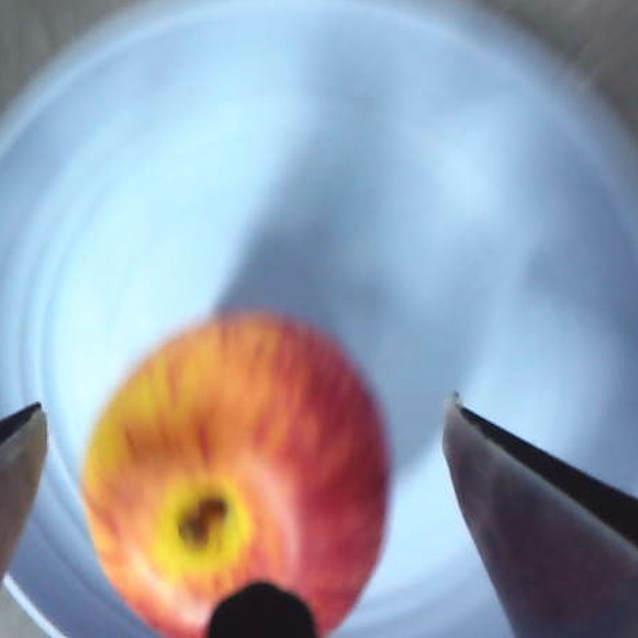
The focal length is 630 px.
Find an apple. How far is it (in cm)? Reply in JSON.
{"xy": [241, 469], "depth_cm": 12.9}
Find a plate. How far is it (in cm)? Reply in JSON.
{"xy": [354, 175], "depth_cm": 17.8}
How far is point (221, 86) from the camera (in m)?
0.183
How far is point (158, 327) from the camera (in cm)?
19.5
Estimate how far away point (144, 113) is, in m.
0.189
